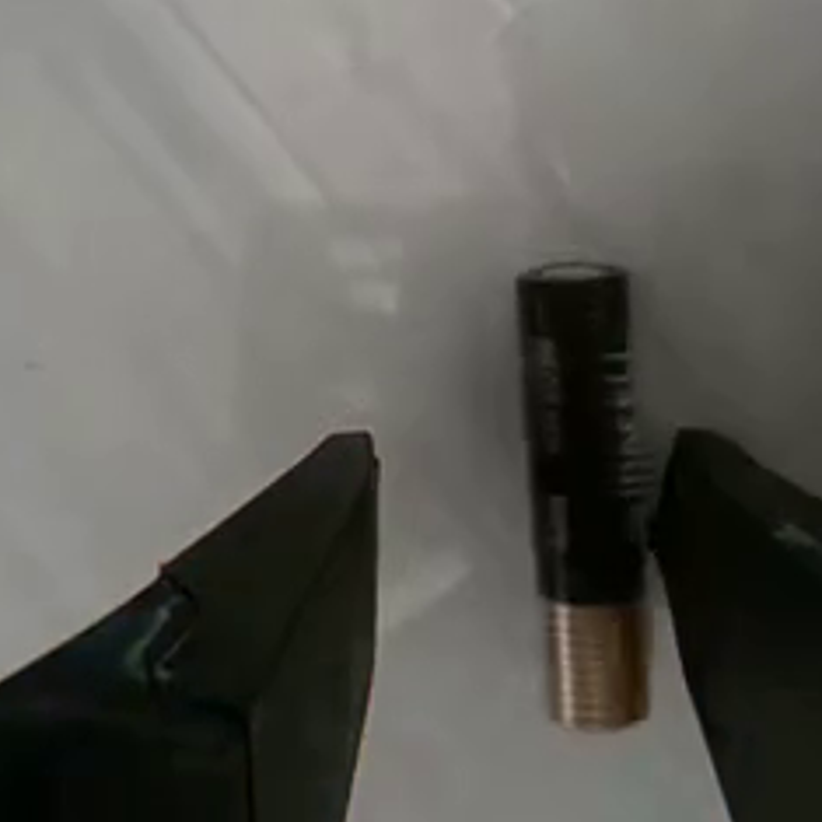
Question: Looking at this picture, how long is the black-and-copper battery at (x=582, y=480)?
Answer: Tip to tip, the black-and-copper battery at (x=582, y=480) measures about 44 millimeters.

